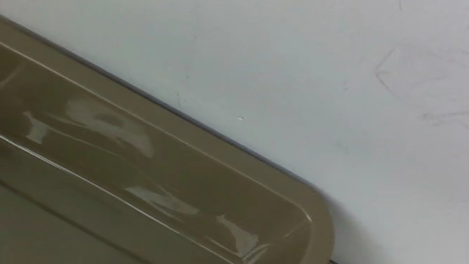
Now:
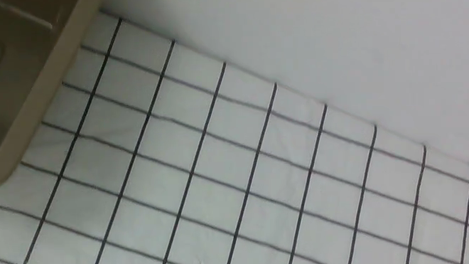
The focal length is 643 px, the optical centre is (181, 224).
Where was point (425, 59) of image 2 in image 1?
out of view
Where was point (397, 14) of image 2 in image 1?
out of view
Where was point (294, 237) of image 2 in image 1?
out of view
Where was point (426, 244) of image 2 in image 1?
out of view
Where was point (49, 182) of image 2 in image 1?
out of view
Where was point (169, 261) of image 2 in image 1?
out of view
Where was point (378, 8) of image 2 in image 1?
out of view
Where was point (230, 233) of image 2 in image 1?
out of view
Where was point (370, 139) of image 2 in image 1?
out of view
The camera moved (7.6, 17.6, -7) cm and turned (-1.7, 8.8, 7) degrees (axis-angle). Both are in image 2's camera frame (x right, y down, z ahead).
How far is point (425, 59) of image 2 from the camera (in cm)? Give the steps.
In image 1: out of view, so can't triangulate
Estimated depth ~ 50.6 cm
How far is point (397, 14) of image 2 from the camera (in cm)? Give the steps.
In image 1: out of view, so can't triangulate
Estimated depth ~ 47.4 cm
